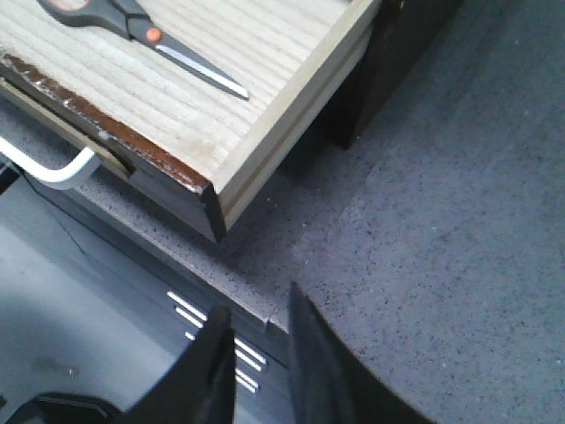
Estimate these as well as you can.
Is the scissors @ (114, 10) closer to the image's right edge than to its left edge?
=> no
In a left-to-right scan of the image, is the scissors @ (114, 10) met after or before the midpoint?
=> before
